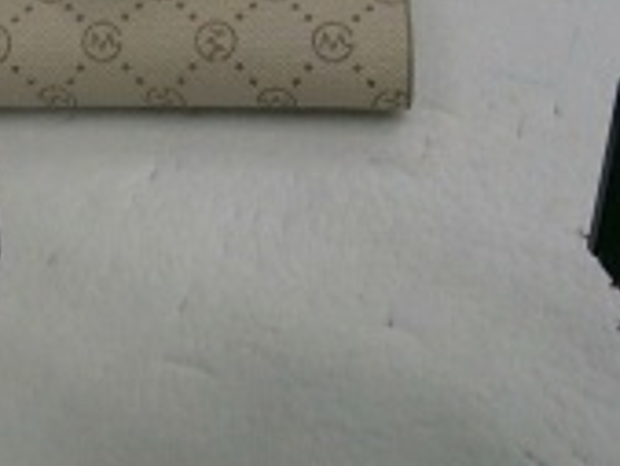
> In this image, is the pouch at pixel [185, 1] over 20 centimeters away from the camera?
no
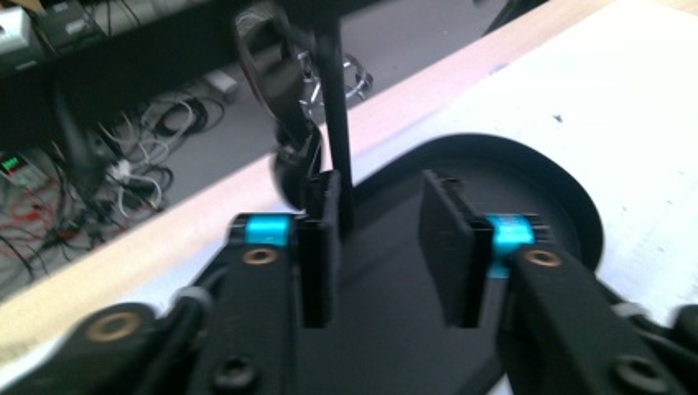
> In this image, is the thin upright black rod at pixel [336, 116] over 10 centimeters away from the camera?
yes
